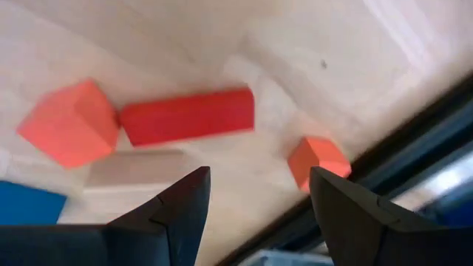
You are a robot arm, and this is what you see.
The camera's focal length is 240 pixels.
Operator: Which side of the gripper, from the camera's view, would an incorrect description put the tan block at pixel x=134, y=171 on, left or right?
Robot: right
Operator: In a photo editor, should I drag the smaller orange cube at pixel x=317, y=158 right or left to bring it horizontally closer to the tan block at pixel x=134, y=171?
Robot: left
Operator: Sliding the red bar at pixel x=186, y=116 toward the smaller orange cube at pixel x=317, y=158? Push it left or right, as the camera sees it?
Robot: right
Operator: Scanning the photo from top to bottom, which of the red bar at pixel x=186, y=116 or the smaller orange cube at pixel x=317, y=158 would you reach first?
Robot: the red bar
